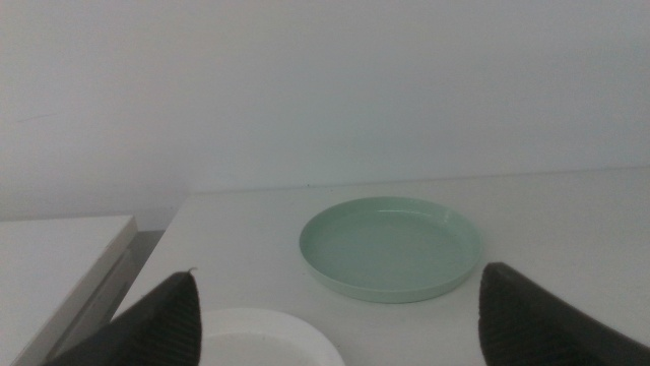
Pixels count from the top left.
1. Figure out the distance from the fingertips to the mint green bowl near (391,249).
37.6 cm
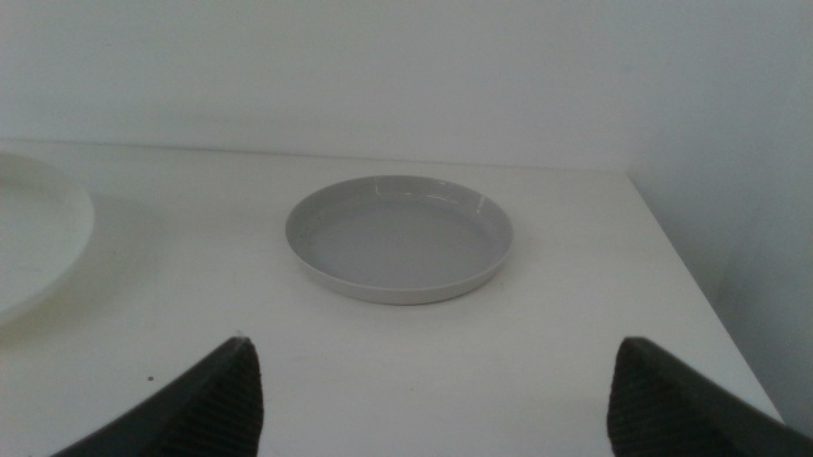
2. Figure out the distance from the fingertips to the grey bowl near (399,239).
35.9 cm
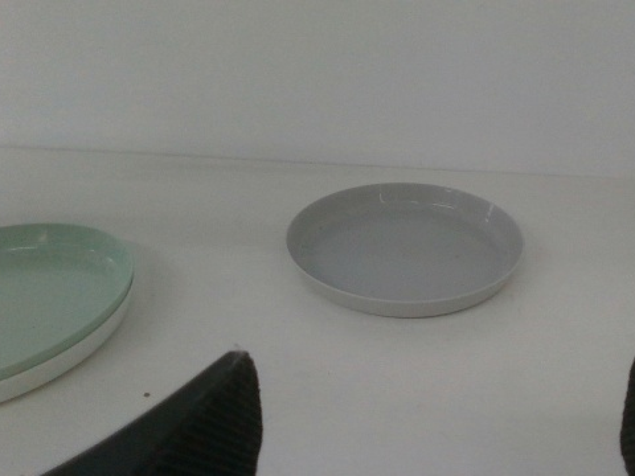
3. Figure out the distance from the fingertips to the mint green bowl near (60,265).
41.4 cm
